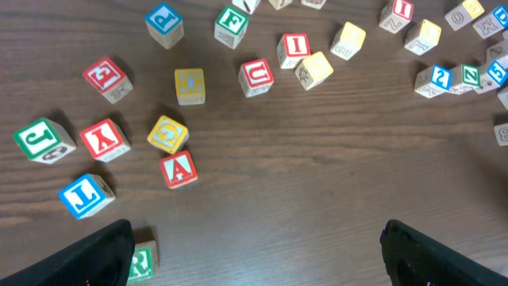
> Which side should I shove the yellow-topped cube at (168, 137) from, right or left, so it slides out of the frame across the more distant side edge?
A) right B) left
B)
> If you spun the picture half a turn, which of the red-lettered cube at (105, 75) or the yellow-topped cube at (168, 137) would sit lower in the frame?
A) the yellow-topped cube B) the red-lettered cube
B)
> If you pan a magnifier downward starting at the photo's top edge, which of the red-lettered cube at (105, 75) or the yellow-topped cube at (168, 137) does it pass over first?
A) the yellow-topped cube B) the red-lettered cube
B)
